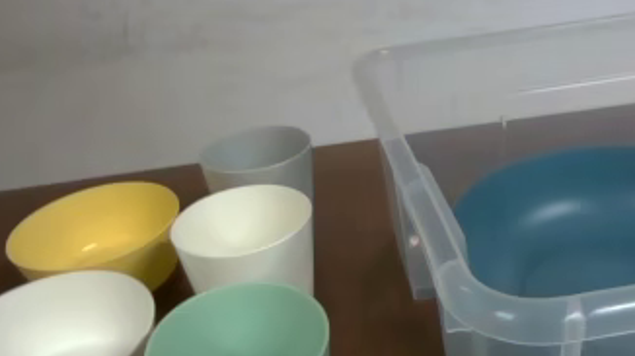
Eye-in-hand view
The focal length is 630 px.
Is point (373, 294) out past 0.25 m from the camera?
yes

